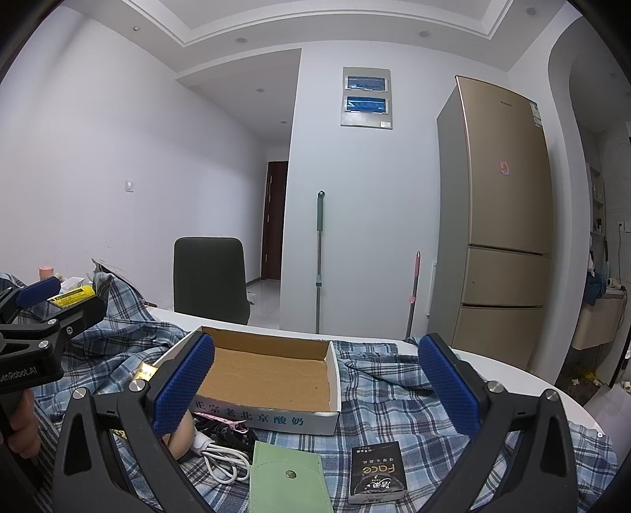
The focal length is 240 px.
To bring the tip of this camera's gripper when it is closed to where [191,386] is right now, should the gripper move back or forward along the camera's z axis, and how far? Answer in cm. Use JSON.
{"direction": "back", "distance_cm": 4.8}

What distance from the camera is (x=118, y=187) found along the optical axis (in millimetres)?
1324

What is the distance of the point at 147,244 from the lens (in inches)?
68.89

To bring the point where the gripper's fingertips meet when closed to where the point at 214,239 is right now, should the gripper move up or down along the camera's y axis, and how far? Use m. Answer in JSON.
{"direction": "up", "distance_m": 0.147}

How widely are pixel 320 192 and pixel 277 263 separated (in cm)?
297.5

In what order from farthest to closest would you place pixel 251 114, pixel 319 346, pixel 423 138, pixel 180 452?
pixel 251 114
pixel 423 138
pixel 319 346
pixel 180 452

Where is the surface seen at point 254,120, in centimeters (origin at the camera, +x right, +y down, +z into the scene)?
(-82.8, -200.0, 291.7)

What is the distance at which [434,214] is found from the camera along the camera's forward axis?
4.286 ft

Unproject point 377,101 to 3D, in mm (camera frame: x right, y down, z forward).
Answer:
(409, -1044, 1275)

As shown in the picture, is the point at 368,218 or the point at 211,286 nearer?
the point at 211,286

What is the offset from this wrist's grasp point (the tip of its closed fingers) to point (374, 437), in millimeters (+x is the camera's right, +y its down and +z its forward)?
(67, 157, 85)

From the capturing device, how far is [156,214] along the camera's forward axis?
1815 mm

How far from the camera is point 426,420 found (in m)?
0.24

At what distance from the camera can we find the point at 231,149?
289.0cm

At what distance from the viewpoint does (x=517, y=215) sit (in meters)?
0.76

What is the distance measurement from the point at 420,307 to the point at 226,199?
2.69 m

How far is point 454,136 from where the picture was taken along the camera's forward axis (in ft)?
3.07

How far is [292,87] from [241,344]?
2.55m

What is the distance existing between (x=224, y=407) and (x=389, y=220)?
1.33m

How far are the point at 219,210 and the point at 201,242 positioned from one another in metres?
2.06

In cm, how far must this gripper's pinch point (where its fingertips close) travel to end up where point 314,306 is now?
139.3

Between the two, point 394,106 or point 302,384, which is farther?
point 394,106

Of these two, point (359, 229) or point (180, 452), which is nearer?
point (180, 452)

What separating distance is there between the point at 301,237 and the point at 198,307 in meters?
0.73

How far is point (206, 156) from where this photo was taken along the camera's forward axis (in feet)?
7.87

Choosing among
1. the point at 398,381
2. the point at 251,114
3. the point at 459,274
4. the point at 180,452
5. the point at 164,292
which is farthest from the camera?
the point at 251,114

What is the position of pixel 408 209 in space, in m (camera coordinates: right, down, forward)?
(0.559, -0.318, 1.337)
